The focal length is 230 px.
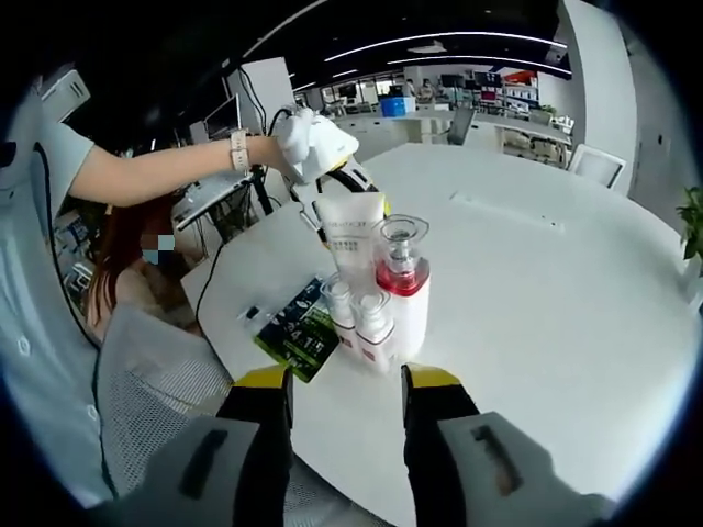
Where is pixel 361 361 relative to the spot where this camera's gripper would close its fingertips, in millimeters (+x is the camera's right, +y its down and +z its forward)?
(3, 53, 110)

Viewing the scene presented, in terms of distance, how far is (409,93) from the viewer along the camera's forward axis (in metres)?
4.35

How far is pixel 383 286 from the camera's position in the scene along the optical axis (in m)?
0.18

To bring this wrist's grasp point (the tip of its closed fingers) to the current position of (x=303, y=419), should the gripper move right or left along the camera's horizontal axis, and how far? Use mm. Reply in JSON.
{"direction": "left", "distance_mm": 61}

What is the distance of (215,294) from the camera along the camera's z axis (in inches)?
15.93

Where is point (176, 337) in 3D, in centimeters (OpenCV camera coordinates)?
(-26.0, 11.3, 26.4)

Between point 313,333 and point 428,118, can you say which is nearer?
point 313,333

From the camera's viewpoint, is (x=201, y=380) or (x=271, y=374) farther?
(x=201, y=380)

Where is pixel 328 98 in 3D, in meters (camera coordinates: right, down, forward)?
(-0.503, -4.105, 4.698)

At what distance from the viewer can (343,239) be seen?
0.20 metres

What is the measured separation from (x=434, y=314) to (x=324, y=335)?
146mm

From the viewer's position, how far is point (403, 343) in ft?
0.70

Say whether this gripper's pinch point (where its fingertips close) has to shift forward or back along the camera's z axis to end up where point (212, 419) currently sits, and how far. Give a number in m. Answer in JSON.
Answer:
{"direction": "back", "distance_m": 0.074}

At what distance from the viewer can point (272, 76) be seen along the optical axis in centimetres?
311.1

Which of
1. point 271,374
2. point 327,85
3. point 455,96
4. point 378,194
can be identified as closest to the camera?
point 271,374

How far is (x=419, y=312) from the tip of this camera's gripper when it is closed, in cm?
8.2

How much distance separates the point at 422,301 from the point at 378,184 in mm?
531

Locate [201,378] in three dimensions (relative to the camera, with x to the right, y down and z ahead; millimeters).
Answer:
(-200, 157, 238)

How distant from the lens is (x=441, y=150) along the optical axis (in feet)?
2.83

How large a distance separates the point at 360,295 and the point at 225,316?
0.948 ft

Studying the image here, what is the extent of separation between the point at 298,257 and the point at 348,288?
27.5cm

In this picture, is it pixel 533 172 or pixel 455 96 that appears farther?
pixel 455 96

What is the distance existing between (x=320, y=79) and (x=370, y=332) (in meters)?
6.27

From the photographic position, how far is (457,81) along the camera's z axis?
339.4cm

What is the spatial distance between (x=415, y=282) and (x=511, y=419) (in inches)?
7.42

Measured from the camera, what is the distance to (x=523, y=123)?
1694 mm

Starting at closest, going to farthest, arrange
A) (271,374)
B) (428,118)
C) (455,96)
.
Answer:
1. (271,374)
2. (428,118)
3. (455,96)
